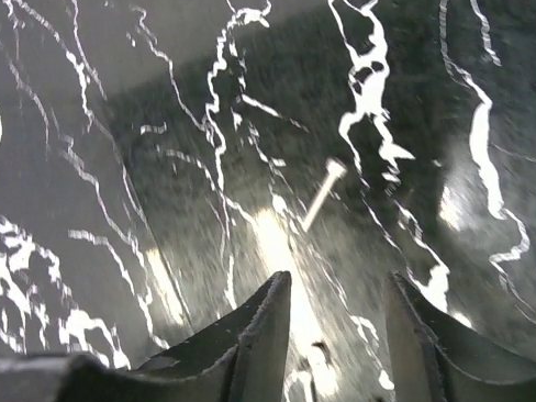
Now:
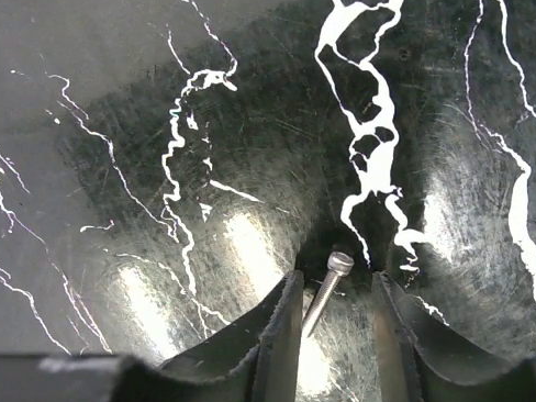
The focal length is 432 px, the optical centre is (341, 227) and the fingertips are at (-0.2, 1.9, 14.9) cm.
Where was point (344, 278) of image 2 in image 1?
[339, 181]
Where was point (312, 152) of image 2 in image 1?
[322, 78]
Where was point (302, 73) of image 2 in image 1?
[318, 15]
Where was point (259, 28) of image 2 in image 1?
out of view
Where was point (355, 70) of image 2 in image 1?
[358, 15]
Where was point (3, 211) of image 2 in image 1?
[85, 113]
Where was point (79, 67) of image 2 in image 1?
[154, 2]
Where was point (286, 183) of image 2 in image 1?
[300, 102]
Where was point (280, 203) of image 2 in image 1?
[294, 118]
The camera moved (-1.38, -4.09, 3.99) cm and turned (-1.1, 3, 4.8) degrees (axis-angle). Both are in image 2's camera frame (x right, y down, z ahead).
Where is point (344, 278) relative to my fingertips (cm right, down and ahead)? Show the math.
Match in image 1: (339, 181)
Lens distortion: small
With the camera's turn undone = (339, 181) rotated by (1.1, -3, -4.8) degrees = (312, 174)
Parallax in y = 174 − 278 = -104 px
Pixels from centre = 174 − 227 = -53 px
Depth = (focal length × move down − pixels from centre × move ahead) ÷ parallax = (432 × (-4.09) − (-53) × 3.99) ÷ (-104) = (-1766.88 − (-211.47)) ÷ (-104) = -1555.41 ÷ (-104) = 15.0 cm
Right of the camera = (x − centre x) × depth ÷ focal length = (344 − 341) × 15.0 ÷ 432 = 0.1 cm
Down from the camera = (y − centre y) × depth ÷ focal length = (278 − 227) × 15.0 ÷ 432 = 1.8 cm
Offset = (right, down, depth) − fingertips = (0.1, 1.8, 15.0) − (-0.2, 1.9, 14.9) = (0.3, -0.1, 0.1) cm
Between the fingers? yes
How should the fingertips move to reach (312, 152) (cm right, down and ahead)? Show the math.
Match in image 1: (322, 78)
Lens distortion: small
With the camera's turn undone = (322, 78) rotated by (1.1, -3, -4.8) degrees = (286, 71)
Parallax in y = 71 − 152 = -81 px
Pixels from centre = 71 − 227 = -156 px
Depth = (focal length × move down − pixels from centre × move ahead) ÷ parallax = (432 × (-4.09) − (-156) × 3.99) ÷ (-81) = (-1766.88 − (-622.44)) ÷ (-81) = -1144.44 ÷ (-81) = 14.1 cm
Right of the camera = (x − centre x) × depth ÷ focal length = (312 − 341) × 14.1 ÷ 432 = -0.9 cm
Down from the camera = (y − centre y) × depth ÷ focal length = (152 − 227) × 14.1 ÷ 432 = -2.4 cm
Offset = (right, down, depth) − fingertips = (-0.9, -2.4, 14.1) − (-0.2, 1.9, 14.9) = (-0.7, -4.3, -0.8) cm
Between the fingers? no
